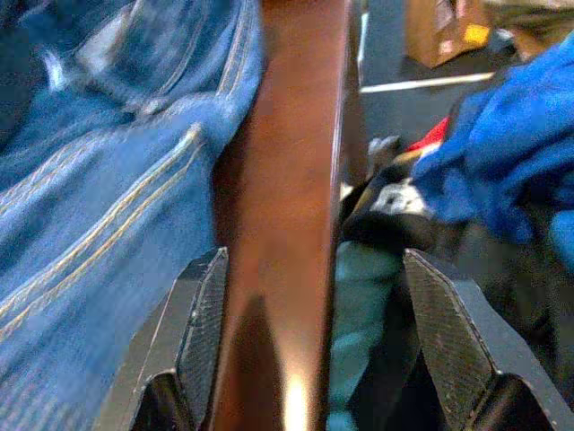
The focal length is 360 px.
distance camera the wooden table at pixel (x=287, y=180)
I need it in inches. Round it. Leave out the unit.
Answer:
7
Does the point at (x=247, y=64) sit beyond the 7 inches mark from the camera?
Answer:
Yep
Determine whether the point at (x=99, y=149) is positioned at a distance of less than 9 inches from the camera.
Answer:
Yep
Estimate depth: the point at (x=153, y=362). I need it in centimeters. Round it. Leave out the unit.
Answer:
7
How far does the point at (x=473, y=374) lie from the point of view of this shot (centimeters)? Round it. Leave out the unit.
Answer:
7
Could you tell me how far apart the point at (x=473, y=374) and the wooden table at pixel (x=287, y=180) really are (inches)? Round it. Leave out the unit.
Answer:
5
